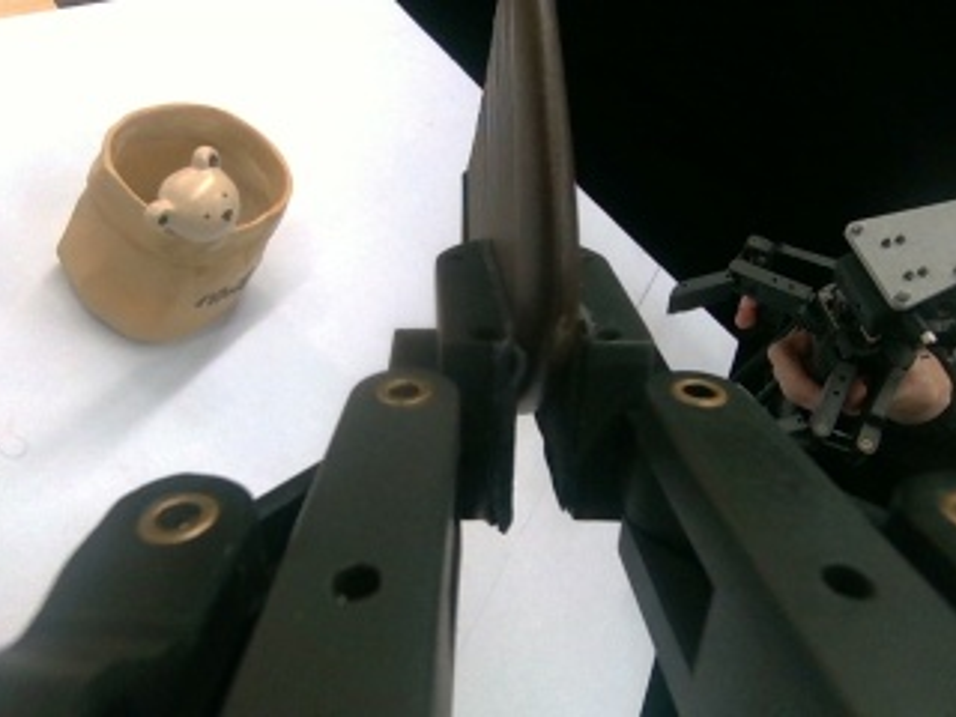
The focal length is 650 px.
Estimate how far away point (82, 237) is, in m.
0.26
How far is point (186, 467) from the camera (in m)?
0.28
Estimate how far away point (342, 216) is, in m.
0.41
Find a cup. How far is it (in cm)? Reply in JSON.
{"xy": [171, 240], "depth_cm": 24.4}
